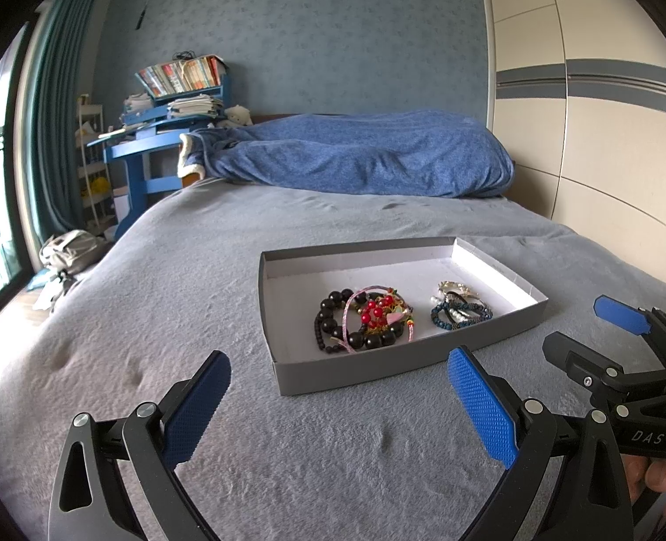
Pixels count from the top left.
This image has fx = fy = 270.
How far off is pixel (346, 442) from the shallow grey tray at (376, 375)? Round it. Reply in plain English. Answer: Pixel (346, 442) lies at a distance from the shallow grey tray at (376, 375) of about 0.06 metres.
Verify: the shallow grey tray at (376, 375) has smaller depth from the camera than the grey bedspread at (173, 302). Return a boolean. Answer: true
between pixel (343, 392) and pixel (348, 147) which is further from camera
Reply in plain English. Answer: Of pixel (343, 392) and pixel (348, 147), the one sitting further away is pixel (348, 147).
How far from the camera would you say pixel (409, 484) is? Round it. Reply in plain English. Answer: As far as I can tell, pixel (409, 484) is 0.12 metres from the camera.
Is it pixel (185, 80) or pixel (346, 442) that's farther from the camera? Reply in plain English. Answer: Seen from the camera, of pixel (185, 80) and pixel (346, 442) the further one is pixel (185, 80).
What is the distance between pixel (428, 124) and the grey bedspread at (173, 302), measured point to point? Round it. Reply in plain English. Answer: A string stretched from pixel (428, 124) to the grey bedspread at (173, 302) would measure 1.24 metres.
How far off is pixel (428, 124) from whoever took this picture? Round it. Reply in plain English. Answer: The depth of pixel (428, 124) is 1.07 metres.
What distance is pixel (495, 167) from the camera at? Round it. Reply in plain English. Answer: From the viewpoint of this photo, pixel (495, 167) is 0.89 metres away.
